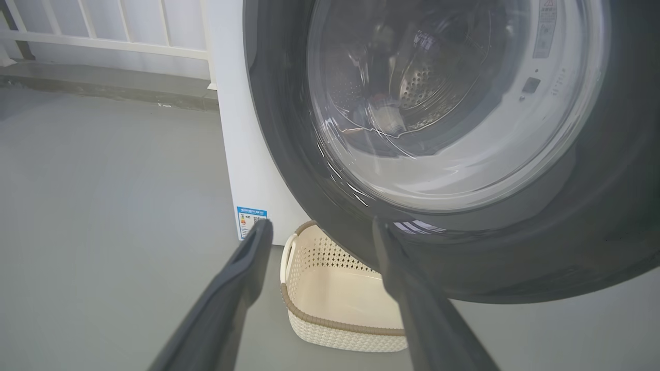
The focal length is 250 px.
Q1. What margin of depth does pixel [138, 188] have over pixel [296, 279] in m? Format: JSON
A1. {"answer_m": 0.204}

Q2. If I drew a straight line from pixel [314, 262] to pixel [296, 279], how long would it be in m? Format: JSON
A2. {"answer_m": 0.074}

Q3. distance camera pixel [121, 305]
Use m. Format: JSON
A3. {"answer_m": 0.449}

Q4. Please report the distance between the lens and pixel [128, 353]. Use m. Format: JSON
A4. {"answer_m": 0.393}

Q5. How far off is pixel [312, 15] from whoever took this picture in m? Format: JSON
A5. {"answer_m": 0.323}

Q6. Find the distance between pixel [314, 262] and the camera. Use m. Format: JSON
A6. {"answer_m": 0.559}

